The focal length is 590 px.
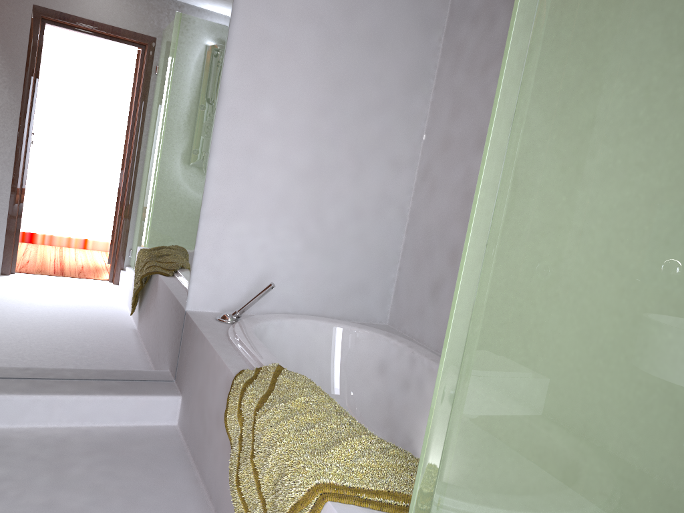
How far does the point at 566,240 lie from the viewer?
0.83 meters

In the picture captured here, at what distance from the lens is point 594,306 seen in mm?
782

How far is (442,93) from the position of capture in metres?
2.88

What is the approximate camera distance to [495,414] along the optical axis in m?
0.92

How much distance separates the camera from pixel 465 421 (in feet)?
3.22

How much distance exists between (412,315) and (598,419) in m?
2.14

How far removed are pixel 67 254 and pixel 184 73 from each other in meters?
0.87

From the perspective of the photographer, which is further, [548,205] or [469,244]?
[469,244]

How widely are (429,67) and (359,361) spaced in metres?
1.47

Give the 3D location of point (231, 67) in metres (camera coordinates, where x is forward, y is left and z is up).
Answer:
(2.51, 0.47, 0.80)

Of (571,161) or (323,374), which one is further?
(323,374)

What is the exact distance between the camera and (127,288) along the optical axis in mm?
2473

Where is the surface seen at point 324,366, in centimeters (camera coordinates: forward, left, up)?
(273, 8, -51)

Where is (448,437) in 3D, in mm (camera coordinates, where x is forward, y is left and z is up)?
(1015, -183, -310)

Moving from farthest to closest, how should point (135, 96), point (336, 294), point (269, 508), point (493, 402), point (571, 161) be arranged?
point (336, 294), point (135, 96), point (269, 508), point (493, 402), point (571, 161)

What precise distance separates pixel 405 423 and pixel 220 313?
37.2 inches

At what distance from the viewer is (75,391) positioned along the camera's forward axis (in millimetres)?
2348

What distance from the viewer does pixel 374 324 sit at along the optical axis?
304 cm

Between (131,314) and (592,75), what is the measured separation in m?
2.14

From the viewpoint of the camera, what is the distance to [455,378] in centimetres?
102

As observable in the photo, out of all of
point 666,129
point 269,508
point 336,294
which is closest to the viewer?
point 666,129

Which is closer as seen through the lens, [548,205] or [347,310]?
[548,205]

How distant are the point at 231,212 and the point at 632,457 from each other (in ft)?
7.01
